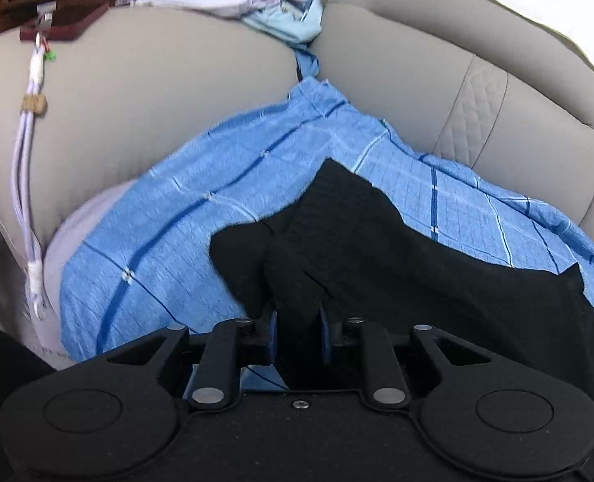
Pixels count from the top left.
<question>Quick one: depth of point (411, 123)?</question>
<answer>approximately 51.0 cm</answer>
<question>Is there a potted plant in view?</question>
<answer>No, there isn't one.</answer>
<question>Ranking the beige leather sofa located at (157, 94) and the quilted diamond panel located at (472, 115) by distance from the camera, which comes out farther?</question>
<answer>the quilted diamond panel</answer>
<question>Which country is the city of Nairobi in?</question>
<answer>Nairobi is in Kenya.</answer>
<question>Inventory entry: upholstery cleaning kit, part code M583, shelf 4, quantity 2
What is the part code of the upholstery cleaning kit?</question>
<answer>The part code is M583.</answer>
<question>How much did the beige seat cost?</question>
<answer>I can't tell the seat's price from a photo.</answer>
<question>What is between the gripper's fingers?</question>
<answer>A piece of black cloth is between the gripper's fingers.</answer>
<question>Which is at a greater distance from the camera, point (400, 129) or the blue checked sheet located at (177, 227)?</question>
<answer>point (400, 129)</answer>
